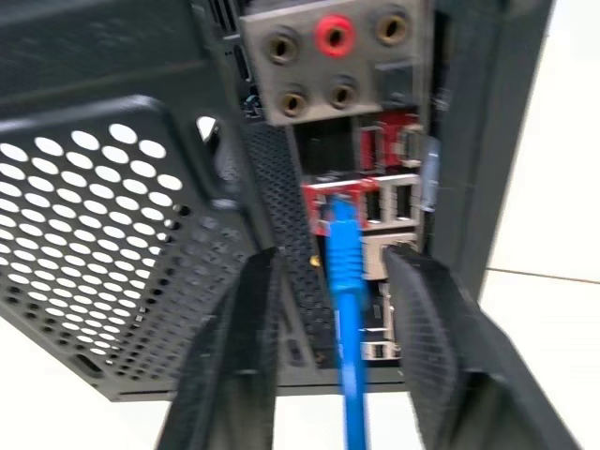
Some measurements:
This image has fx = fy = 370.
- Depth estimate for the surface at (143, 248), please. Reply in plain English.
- Depth: 12.1cm.
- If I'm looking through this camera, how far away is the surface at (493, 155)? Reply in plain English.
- Depth: 9.5cm.
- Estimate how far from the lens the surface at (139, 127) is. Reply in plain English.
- Estimated at 9.1cm.
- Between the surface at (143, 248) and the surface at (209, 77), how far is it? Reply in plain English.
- Somewhere around 6.3cm.
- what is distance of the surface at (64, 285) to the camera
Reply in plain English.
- Its depth is about 13.5cm.
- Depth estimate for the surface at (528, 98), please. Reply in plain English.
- It's about 8.5cm away.
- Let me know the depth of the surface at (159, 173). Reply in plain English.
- Its depth is about 10.1cm.
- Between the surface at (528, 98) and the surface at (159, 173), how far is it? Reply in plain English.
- About 9.4cm.
